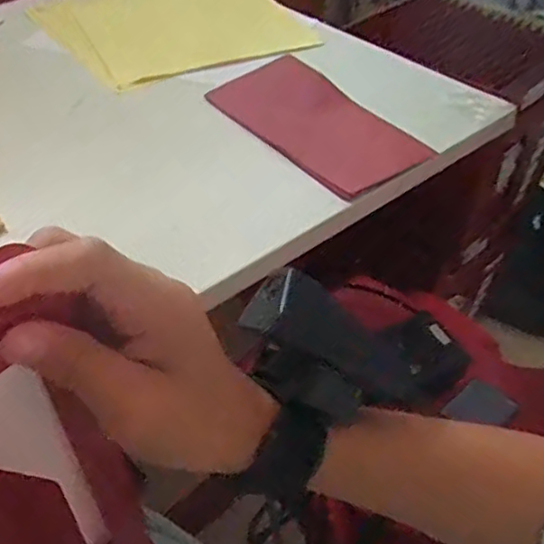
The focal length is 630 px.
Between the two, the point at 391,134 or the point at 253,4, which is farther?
the point at 253,4

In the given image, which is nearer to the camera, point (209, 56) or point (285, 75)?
point (285, 75)

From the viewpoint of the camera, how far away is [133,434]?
0.711ft

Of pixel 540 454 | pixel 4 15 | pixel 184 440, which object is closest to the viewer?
pixel 184 440

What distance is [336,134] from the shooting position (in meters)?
0.508

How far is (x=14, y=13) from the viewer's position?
64.2cm

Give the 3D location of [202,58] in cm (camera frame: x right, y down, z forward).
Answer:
(-9.5, -29.1, 84.3)

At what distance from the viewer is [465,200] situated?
909 mm

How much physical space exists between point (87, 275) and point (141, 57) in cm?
75.2

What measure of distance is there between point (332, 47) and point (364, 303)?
0.292m

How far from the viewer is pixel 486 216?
92.3cm

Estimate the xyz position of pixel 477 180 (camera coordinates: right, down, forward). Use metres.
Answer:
(0.276, -0.124, 0.876)

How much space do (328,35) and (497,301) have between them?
2.679 ft

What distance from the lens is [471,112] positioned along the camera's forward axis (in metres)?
0.555

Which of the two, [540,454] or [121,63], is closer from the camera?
[540,454]

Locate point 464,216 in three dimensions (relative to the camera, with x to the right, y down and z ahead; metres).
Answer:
(0.272, -0.081, 0.924)

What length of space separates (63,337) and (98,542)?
0.695 feet

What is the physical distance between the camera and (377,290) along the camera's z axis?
753 millimetres

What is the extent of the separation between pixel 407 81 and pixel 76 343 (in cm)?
48.7

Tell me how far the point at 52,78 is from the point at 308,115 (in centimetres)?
23.3

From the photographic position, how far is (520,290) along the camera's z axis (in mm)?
1280

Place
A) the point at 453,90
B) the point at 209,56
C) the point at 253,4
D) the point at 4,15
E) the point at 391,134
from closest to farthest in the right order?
1. the point at 391,134
2. the point at 453,90
3. the point at 4,15
4. the point at 253,4
5. the point at 209,56

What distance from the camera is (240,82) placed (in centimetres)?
54.4
